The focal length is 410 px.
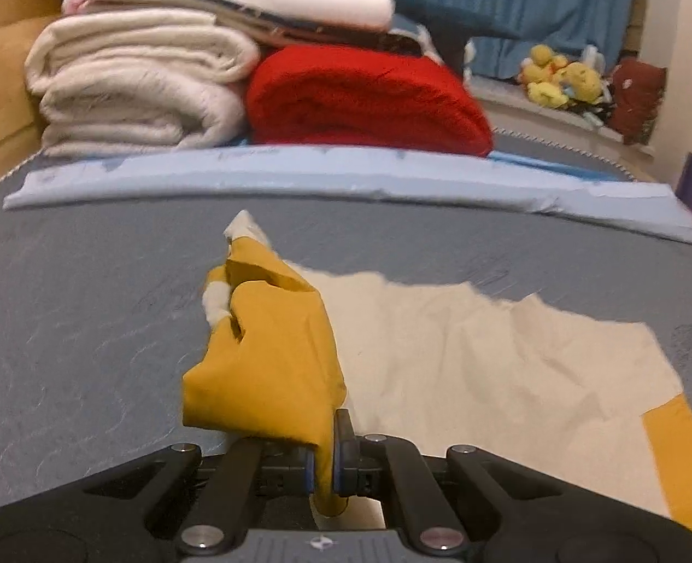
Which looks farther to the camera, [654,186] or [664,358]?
[654,186]

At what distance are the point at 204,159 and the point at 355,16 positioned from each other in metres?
0.499

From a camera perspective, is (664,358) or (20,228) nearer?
(664,358)

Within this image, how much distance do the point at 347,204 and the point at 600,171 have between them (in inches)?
43.09

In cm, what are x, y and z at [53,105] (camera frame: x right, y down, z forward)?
(-73.1, -47.3, 75.6)

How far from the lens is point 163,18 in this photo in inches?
28.62

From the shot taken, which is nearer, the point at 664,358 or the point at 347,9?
the point at 664,358

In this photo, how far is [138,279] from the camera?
492 millimetres

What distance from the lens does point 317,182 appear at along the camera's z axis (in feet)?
2.498

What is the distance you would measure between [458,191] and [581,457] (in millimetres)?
619

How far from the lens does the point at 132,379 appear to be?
0.362 meters

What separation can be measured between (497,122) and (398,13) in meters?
0.614

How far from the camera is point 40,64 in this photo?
720 mm

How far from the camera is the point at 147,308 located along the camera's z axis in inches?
17.73

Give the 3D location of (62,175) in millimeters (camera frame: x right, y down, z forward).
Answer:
(-609, -248, 698)

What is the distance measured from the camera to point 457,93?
87.9cm

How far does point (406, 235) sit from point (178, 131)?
57.0cm

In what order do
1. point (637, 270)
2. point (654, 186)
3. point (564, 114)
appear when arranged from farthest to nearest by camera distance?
1. point (564, 114)
2. point (654, 186)
3. point (637, 270)

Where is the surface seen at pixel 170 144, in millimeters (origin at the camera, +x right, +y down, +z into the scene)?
(-397, -322, 827)

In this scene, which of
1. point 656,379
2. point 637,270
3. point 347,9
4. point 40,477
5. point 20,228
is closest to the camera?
point 40,477

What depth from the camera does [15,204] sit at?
24.71 inches

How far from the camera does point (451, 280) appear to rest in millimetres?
568

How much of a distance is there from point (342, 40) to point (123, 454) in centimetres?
94.9
